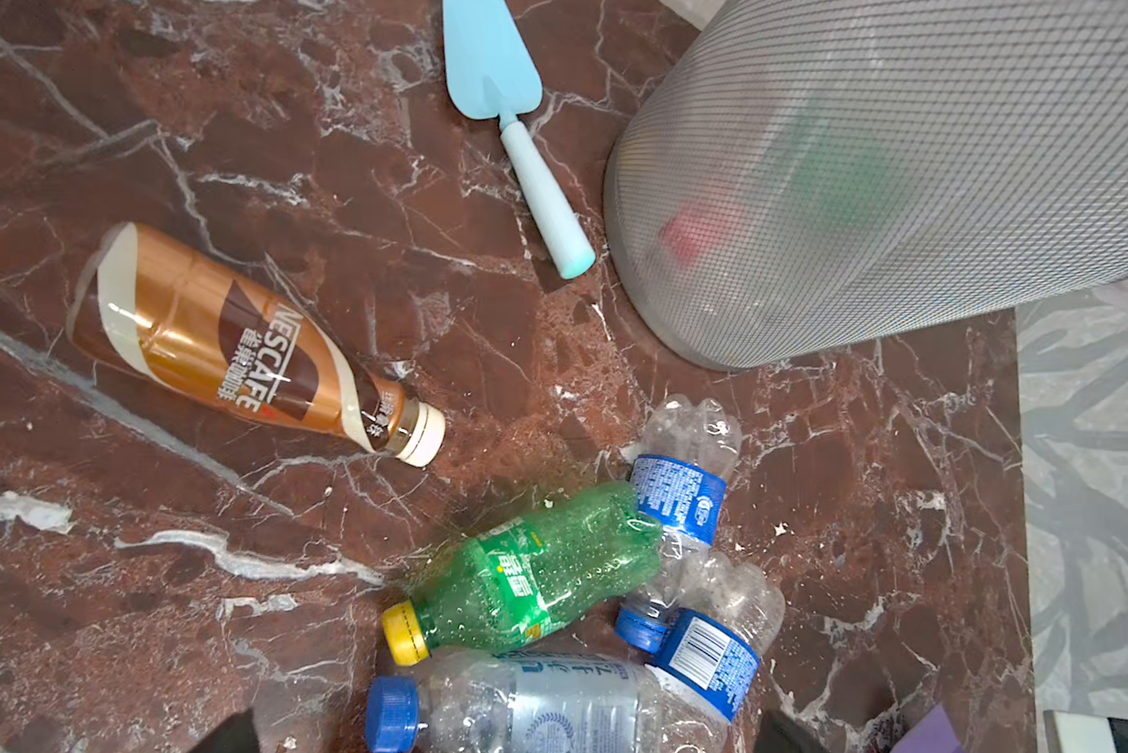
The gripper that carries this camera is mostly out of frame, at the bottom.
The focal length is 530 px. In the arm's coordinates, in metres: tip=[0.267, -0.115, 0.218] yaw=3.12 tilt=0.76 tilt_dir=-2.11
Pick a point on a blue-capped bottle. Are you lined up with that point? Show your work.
Blue-capped bottle: at (692, 436)
Going straight down, the gripper lands at: (330, 615)
Gap right in the picture ≈ 0.218 m
Gap up in the picture ≈ 0.101 m
Picture right, in the arm's axes = (cos(yaw), sin(yaw)) = (cos(3.12), sin(3.12)) = (-1.000, 0.022)
Picture up, in the arm's axes = (-sin(yaw), cos(yaw)) = (-0.022, -1.000)
Move = gap right · picture right + gap up · picture up = 0.218 · (-1.000, 0.022) + 0.101 · (-0.022, -1.000) = (-0.220, -0.096) m
New position = tip + move = (0.267, -0.115) + (-0.220, -0.096) = (0.047, -0.211) m
Distance to move = √((-0.220)² + (-0.096)²) = 0.240 m
Lined up (within 0.02 m)? 0.240 ≥ 0.02, so no
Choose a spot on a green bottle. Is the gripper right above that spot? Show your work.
Green bottle: at (526, 576)
Going straight down, the gripper lands at: (330, 615)
Gap right in the picture ≈ 0.088 m
Gap up in the picture ≈ 0.020 m
Picture right, in the arm's axes = (cos(yaw), sin(yaw)) = (cos(3.12), sin(3.12)) = (-1.000, 0.022)
Picture up, in the arm's axes = (-sin(yaw), cos(yaw)) = (-0.022, -1.000)
Move = gap right · picture right + gap up · picture up = 0.088 · (-1.000, 0.022) + 0.020 · (-0.022, -1.000) = (-0.088, -0.018) m
New position = tip + move = (0.267, -0.115) + (-0.088, -0.018) = (0.179, -0.133) m
Distance to move = √((-0.088)² + (-0.018)²) = 0.090 m
Lined up (within 0.02 m)? 0.090 ≥ 0.02, so no
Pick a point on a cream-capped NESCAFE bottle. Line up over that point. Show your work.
Cream-capped NESCAFE bottle: at (167, 316)
Going straight down, the gripper lands at: (330, 615)
Gap right in the picture ≈ -0.079 m
Gap up in the picture ≈ 0.118 m
Picture right, in the arm's axes = (cos(yaw), sin(yaw)) = (cos(3.12), sin(3.12)) = (-1.000, 0.022)
Picture up, in the arm's axes = (-sin(yaw), cos(yaw)) = (-0.022, -1.000)
Move = gap right · picture right + gap up · picture up = -0.079 · (-1.000, 0.022) + 0.118 · (-0.022, -1.000) = (0.076, -0.120) m
New position = tip + move = (0.267, -0.115) + (0.076, -0.120) = (0.343, -0.235) m
Distance to move = √(0.076² + (-0.120)²) = 0.142 m
Lined up to begin with (within 0.02 m)? 0.142 ≥ 0.02, so no
